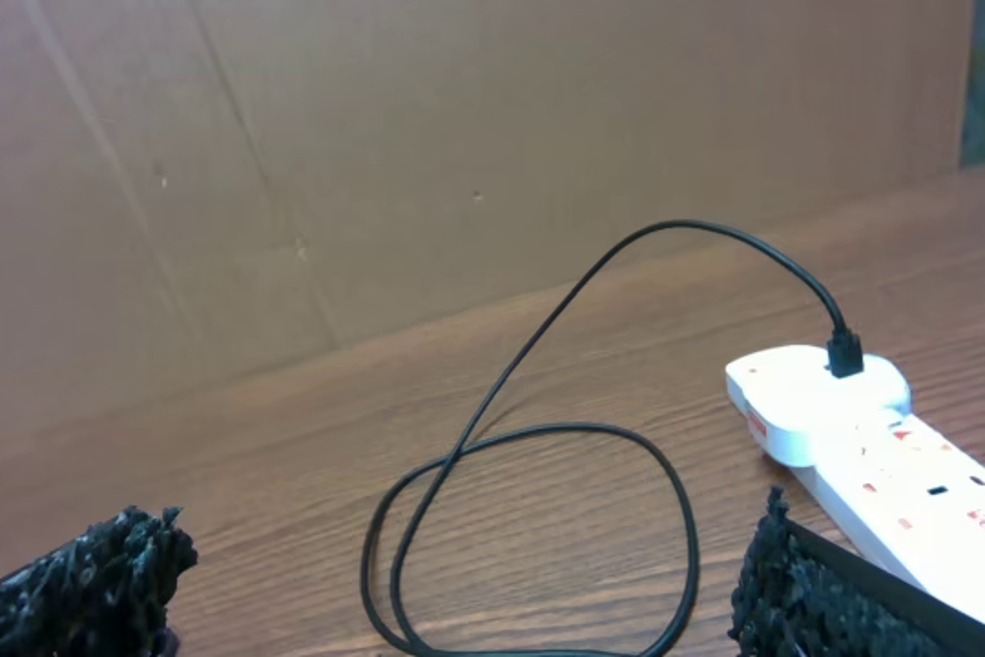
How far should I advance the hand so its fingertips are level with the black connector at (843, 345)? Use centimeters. about 18.0 cm
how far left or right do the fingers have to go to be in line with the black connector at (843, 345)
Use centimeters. right by 18.0 cm
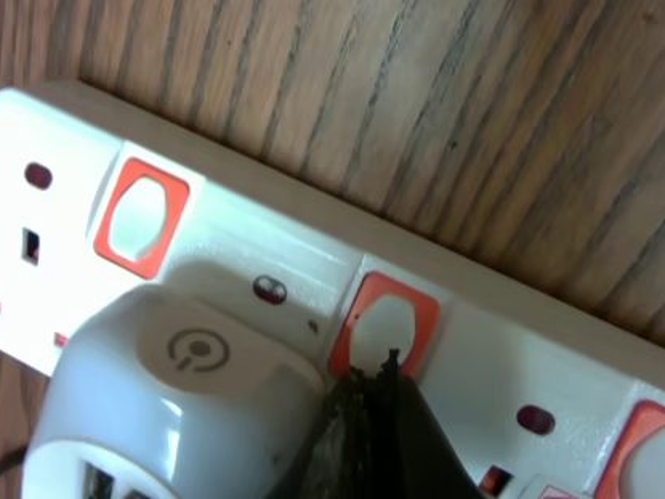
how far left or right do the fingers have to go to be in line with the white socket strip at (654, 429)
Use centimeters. right by 4.8 cm
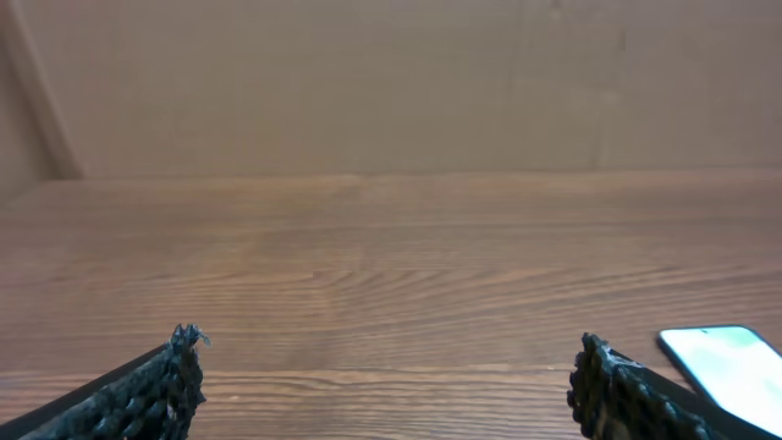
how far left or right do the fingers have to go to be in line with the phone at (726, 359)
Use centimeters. right by 24.7 cm
